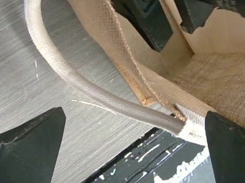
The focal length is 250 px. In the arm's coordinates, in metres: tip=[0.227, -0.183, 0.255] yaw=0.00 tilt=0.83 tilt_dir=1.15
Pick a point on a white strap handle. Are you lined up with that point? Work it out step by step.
White strap handle: at (62, 59)
Going straight down, the gripper lands at: (87, 86)
Error right in the image ≈ -0.021 m
Error up in the image ≈ 0.027 m
Image right, in the arm's axes = (cos(yaw), sin(yaw)) = (cos(0.00), sin(0.00)) = (1.000, 0.000)
Image up, in the arm's axes = (-sin(yaw), cos(yaw)) = (0.000, 1.000)
Move = error right · image right + error up · image up = -0.021 · (1.000, 0.000) + 0.027 · (0.000, 1.000) = (-0.021, 0.027) m
Target = tip + move = (0.227, -0.183) + (-0.021, 0.027) = (0.206, -0.156) m
Length of the move = √((-0.021)² + 0.027²) = 0.034 m
Lined up (within 0.02 m)? 0.034 ≥ 0.02, so no
